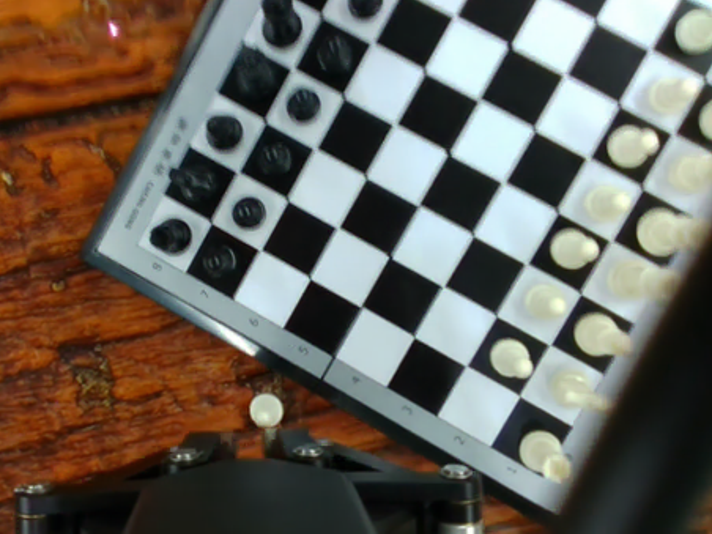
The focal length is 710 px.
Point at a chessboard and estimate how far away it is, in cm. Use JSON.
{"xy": [419, 196], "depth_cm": 27.6}
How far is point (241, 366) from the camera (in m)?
0.30
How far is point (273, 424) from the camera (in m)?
0.30
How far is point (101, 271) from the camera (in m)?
0.31
